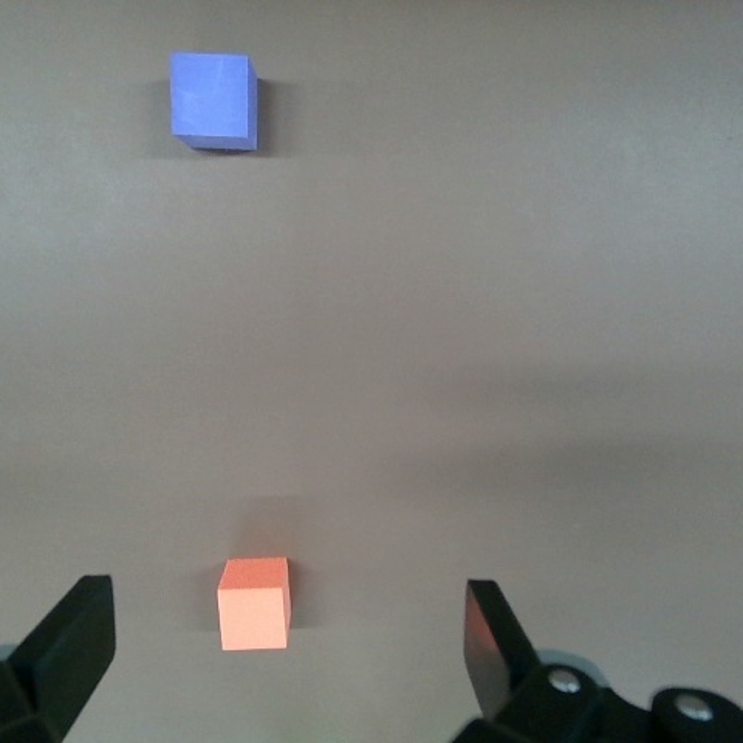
> What is the current distance between the fingertips and the blue block at x=212, y=85, in inches? Just the number.
16.2
> Does the end effector need a leftward or rightward shift to align with the orange block at x=254, y=588?
left
> If the gripper moves 30 inches in the direction it points, is it still short of the orange block at x=254, y=588, or not? Yes or no?
No
